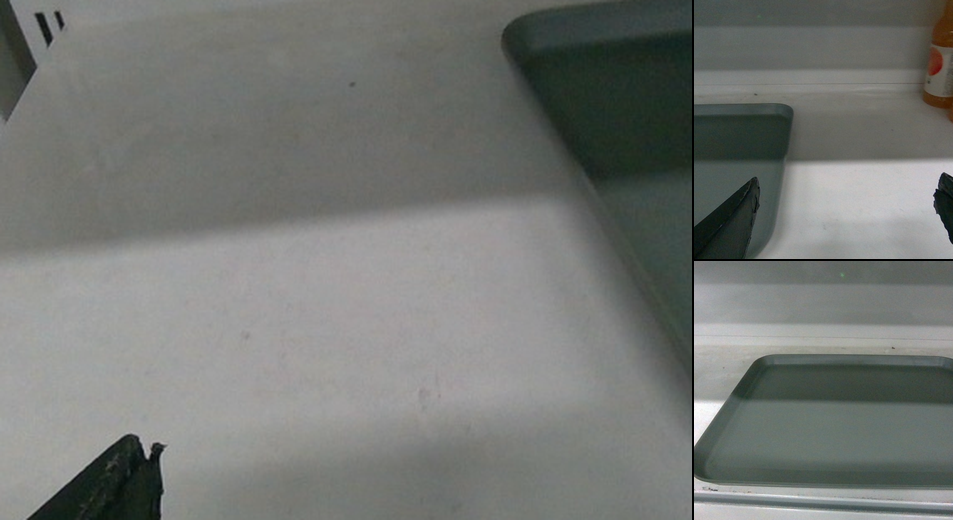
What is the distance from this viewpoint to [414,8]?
40.0 cm

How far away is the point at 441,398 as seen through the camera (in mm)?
198

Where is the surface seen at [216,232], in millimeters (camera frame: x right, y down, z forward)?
(-51, -11, 266)

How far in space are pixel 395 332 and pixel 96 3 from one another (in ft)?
1.017

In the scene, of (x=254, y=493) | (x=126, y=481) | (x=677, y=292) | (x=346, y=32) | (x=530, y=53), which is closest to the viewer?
(x=126, y=481)

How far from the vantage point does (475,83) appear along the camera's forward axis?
0.335 m

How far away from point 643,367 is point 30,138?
290 mm

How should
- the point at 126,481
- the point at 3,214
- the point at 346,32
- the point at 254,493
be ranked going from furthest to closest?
1. the point at 346,32
2. the point at 3,214
3. the point at 254,493
4. the point at 126,481

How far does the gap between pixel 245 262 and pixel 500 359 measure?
0.100m

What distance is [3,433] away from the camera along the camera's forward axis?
20.2 cm

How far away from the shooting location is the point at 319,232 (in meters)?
0.260

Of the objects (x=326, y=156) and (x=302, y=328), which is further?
(x=326, y=156)

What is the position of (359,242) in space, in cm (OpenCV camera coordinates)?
(0.5, -0.7, 25.4)

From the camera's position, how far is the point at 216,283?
243mm

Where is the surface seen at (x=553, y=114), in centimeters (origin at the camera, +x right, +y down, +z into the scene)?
(9.0, -6.4, 29.7)

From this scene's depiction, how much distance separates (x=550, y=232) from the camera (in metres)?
0.248

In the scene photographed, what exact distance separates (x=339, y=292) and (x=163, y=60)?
212mm

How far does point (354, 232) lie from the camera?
258 mm

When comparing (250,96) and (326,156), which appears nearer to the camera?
(326,156)

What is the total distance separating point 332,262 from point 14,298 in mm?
117

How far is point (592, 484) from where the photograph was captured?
0.173 meters

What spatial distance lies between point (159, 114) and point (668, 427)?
0.874 ft

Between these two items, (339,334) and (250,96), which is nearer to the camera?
(339,334)
